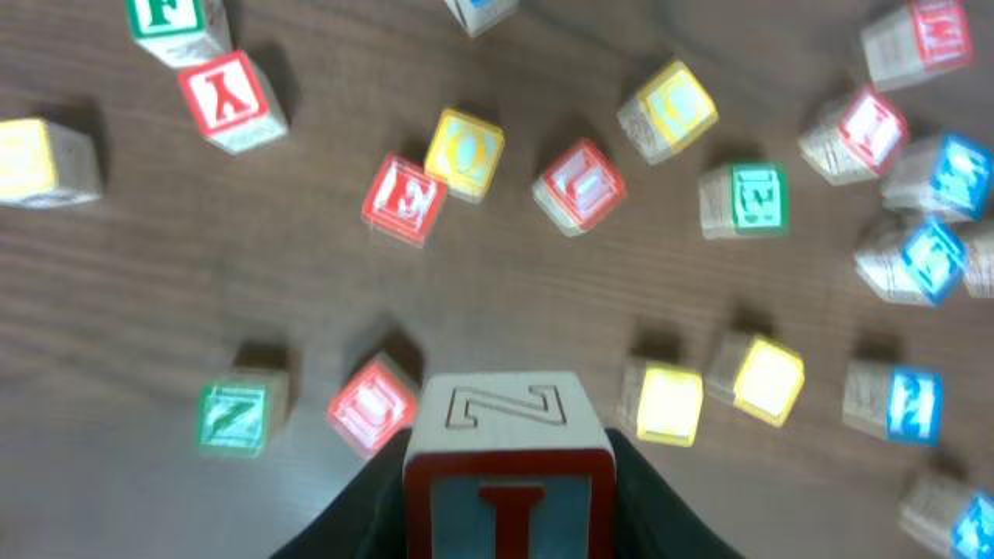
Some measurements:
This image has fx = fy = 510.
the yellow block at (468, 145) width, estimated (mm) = 30
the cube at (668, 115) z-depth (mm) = 238
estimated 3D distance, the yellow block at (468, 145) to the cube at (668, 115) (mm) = 96
